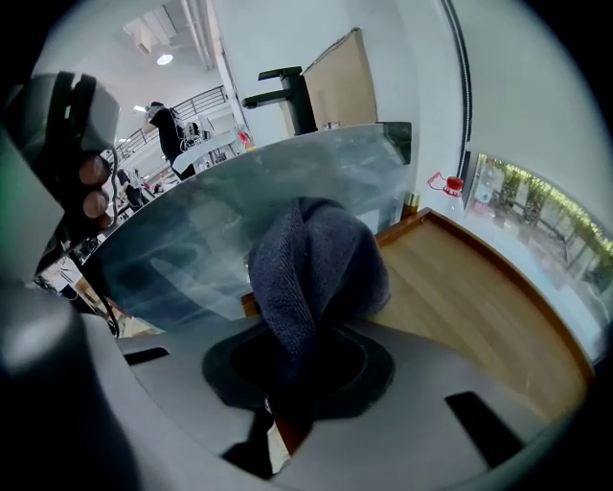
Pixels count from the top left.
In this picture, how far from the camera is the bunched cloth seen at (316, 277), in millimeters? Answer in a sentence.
The z-distance from the camera to the bunched cloth seen at (316, 277) is 86 mm.

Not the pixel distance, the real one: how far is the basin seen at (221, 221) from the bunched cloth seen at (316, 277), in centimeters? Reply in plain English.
Straight-line distance, the basin seen at (221, 221) to the bunched cloth seen at (316, 277): 10.8 cm.

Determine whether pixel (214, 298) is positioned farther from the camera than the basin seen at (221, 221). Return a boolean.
true

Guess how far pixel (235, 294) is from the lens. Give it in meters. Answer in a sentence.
In this image, the depth of pixel (235, 294) is roughly 0.184 m.

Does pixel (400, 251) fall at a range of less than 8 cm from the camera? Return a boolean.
false

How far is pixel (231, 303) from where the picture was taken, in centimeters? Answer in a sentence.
Relative to the camera, pixel (231, 303) sits at a depth of 19.1 cm.

